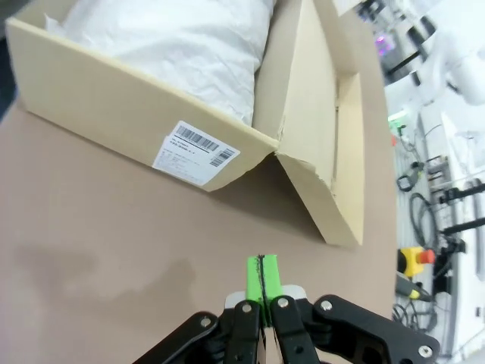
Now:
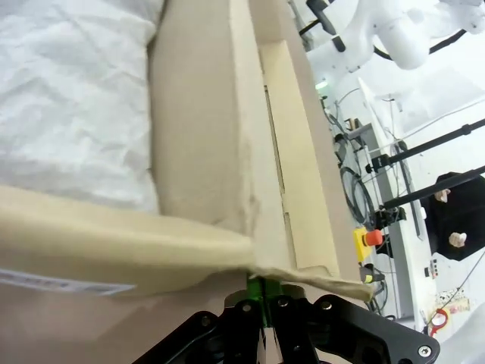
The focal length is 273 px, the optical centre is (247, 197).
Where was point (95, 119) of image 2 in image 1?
[231, 102]
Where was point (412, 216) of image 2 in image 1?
[475, 253]
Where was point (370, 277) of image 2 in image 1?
[416, 293]
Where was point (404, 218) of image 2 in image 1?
[464, 251]
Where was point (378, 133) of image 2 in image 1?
[453, 166]
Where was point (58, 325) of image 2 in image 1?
[178, 206]
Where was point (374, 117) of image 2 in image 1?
[452, 151]
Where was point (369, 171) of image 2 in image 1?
[440, 202]
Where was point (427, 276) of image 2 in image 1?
[478, 316]
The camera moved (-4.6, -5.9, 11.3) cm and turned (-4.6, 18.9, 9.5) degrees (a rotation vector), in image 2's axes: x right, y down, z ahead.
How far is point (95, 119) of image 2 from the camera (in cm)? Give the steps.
In image 1: (231, 102)
Lens distortion: too large to triangulate
Depth by eye ≈ 6.9 cm
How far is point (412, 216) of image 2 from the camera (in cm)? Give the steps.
In image 1: (475, 253)
Lens distortion: too large to triangulate
Depth by eye ≈ 100.5 cm
